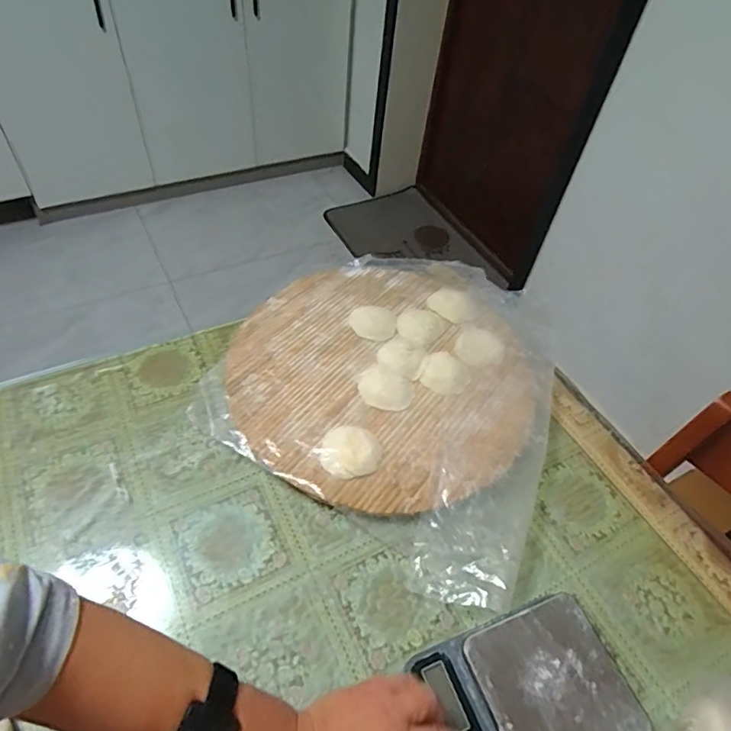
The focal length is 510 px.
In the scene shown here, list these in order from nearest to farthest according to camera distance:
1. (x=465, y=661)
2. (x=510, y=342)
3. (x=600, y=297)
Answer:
1. (x=465, y=661)
2. (x=510, y=342)
3. (x=600, y=297)

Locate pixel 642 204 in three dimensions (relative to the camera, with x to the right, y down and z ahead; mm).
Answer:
(718, -419, 1328)

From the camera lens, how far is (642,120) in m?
1.193

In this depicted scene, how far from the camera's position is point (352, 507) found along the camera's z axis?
21.85 inches

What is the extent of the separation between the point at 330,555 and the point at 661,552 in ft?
1.206

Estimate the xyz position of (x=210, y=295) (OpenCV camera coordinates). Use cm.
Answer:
(-54.0, -24.4, 178.6)

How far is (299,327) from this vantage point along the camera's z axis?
71.4 cm

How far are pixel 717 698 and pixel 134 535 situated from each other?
1.846ft

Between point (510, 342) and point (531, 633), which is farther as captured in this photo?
point (510, 342)

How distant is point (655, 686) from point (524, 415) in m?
0.297

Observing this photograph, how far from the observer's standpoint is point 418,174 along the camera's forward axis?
249.3 cm

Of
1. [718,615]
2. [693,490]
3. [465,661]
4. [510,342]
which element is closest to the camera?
[465,661]

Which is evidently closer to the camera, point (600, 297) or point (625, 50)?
point (625, 50)

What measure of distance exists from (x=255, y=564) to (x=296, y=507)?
0.073 meters

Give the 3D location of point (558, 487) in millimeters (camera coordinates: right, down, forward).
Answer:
(232, 147, 613)

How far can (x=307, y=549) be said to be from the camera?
1.778 ft

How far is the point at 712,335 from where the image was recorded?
1.375m

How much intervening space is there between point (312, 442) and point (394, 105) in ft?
6.324

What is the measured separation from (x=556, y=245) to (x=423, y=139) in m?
1.109

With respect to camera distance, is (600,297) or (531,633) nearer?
(531,633)

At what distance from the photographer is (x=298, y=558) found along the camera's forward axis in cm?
53.5

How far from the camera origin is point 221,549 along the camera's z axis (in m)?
0.532

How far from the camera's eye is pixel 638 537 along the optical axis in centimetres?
57.8
